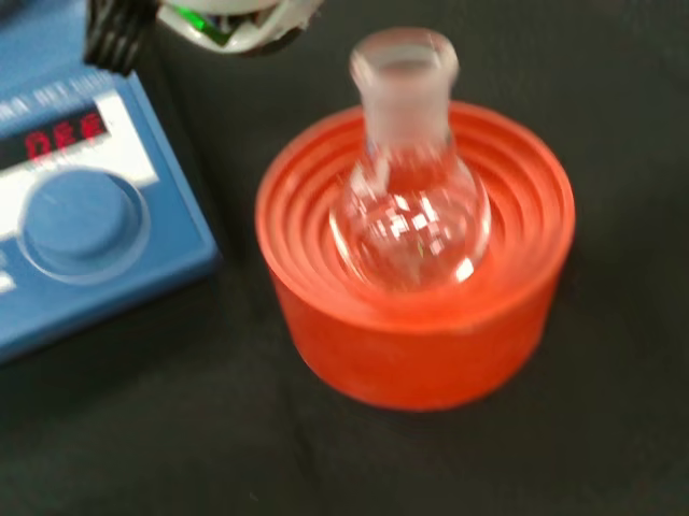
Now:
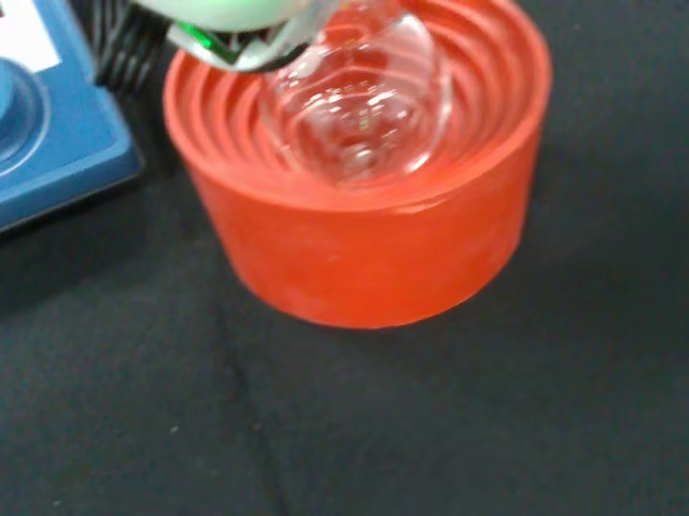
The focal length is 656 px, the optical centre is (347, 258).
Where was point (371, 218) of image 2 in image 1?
[427, 337]
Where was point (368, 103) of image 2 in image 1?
[424, 232]
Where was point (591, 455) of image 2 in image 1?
out of view
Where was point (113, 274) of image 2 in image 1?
[196, 355]
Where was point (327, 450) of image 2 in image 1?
out of view
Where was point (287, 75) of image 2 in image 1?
[354, 206]
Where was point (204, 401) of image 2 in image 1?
[278, 473]
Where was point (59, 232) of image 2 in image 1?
[148, 315]
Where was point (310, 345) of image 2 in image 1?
[366, 425]
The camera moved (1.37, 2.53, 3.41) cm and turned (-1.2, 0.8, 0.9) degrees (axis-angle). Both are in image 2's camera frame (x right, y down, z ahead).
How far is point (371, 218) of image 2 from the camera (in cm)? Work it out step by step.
Match in image 1: (427, 337)
Lens distortion: small
Corrected for the turn = (427, 337) rotated by (1.2, -0.8, -0.9) degrees = (419, 322)
Disparity in y = 322 - 218 = 104 px
Pixels from centre = 322 - 258 = 64 px
Depth = (focal length × move down - pixels from centre × move ahead) / disparity = (656 × 2.53 - 64 × 3.41) / 104 = (1659.68 - 218.24) / 104 = 1441.44 / 104 = 13.9 cm
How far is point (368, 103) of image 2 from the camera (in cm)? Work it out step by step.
Match in image 1: (424, 232)
Lens distortion: small
Corrected for the turn = (424, 232) rotated by (1.2, -0.8, -0.9) degrees = (414, 217)
Disparity in y = 217 - 103 = 114 px
Pixels from centre = 217 - 258 = -41 px
Depth = (focal length × move down - pixels from centre × move ahead) / disparity = (656 × 2.53 - (-41) × 3.41) / 114 = (1659.68 - (-139.81)) / 114 = 1799.49 / 114 = 15.8 cm
